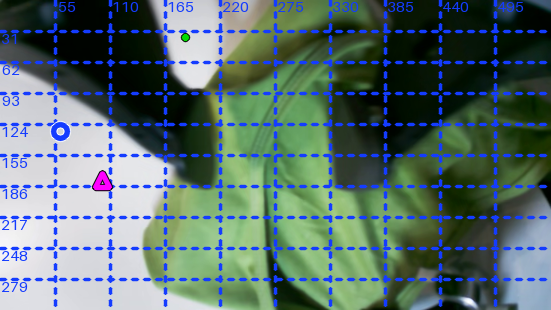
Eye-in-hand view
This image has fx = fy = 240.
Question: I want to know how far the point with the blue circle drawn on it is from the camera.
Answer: 194 millimeters

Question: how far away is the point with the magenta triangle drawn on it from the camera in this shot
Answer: 196 millimeters

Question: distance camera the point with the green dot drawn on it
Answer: 173 millimeters

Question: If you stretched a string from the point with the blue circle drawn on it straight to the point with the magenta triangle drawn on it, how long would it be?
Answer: 53 millimeters

